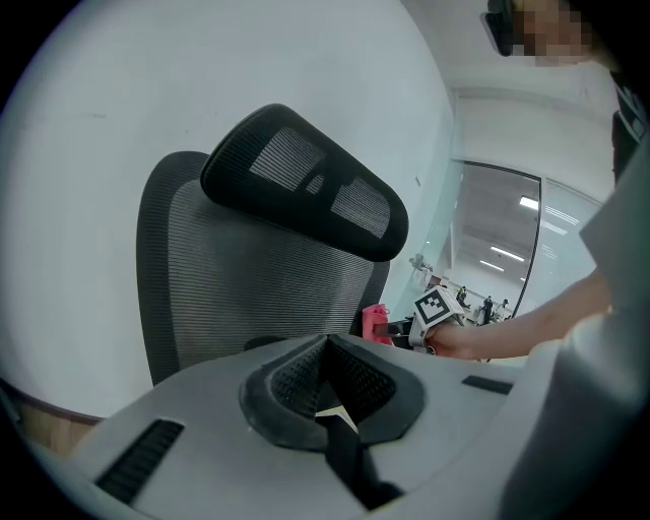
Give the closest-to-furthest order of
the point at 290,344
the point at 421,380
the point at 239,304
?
the point at 421,380
the point at 290,344
the point at 239,304

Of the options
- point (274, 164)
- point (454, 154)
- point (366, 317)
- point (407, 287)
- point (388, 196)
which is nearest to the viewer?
point (274, 164)

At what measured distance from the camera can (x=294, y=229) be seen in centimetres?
24.5

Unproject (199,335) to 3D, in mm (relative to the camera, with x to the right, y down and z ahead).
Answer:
(-186, 114, 174)

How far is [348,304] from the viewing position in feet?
1.141

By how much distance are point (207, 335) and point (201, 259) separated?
11.4cm

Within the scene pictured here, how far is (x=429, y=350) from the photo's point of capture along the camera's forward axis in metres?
0.245

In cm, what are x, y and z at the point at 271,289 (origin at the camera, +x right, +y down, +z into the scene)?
(-8.9, 5.2, 24.1)

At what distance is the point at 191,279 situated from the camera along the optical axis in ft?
0.574

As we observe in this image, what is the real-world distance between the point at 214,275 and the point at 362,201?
10.79 inches

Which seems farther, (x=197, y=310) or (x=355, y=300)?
(x=355, y=300)

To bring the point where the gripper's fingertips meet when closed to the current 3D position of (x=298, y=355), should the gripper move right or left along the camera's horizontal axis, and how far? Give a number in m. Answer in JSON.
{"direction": "left", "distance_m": 0.023}

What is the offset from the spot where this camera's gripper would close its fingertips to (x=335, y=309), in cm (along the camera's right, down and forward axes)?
(1.3, 5.7, 21.1)

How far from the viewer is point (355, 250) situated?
1.016ft

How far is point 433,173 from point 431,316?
1006 mm

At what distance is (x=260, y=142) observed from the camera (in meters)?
0.139

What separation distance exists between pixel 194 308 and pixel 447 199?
1.614 meters

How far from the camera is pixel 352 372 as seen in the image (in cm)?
7.6

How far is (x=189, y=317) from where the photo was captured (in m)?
0.169

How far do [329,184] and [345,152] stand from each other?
0.275 ft

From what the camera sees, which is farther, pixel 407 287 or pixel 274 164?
pixel 407 287

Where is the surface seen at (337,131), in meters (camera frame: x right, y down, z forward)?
(0.031, -0.334, 0.335)

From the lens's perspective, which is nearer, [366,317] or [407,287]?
[366,317]

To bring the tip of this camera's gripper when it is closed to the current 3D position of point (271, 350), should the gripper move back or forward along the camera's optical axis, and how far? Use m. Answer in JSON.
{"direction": "back", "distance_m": 0.030}

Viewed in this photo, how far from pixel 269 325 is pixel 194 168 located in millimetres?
274

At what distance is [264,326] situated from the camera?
0.232 metres

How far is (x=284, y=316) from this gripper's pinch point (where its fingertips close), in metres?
0.170
